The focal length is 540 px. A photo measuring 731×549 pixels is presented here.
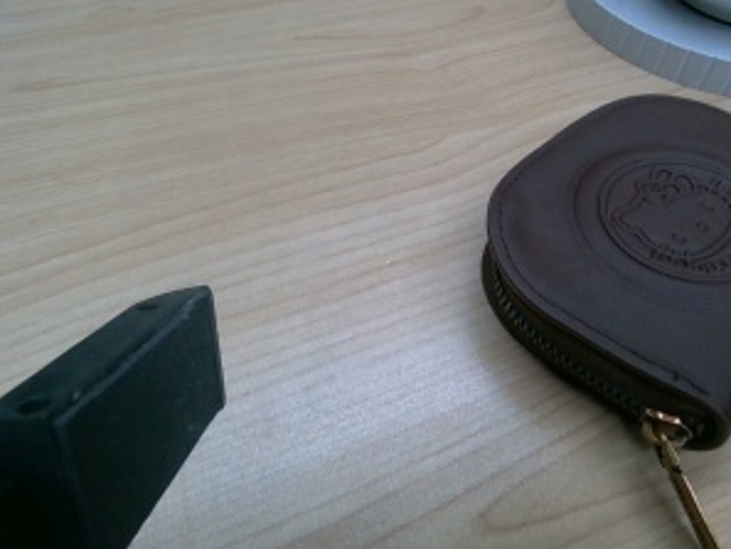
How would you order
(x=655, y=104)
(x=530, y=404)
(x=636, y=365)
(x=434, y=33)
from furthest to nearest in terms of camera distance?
(x=434, y=33)
(x=655, y=104)
(x=530, y=404)
(x=636, y=365)

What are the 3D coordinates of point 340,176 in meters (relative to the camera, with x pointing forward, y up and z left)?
(0.195, 0.036, 0.008)

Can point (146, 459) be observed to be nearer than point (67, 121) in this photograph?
Yes

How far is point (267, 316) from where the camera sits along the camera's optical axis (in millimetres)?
159

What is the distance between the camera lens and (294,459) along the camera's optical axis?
0.434ft

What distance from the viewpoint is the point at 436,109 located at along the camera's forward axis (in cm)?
21.9

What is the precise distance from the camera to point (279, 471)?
13.0cm

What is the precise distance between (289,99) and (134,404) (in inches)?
7.02

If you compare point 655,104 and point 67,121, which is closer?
point 655,104

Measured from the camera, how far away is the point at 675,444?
0.115 meters

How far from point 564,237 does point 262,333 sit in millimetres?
88

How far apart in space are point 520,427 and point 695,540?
4.6cm

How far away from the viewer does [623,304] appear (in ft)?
0.410

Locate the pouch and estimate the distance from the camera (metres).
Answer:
[668, 244], 0.134 metres

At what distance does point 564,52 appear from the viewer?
244mm

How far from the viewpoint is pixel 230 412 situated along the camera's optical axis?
5.54 inches

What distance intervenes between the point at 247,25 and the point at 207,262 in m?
0.149

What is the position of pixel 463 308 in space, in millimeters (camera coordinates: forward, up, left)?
(157, -10, -29)
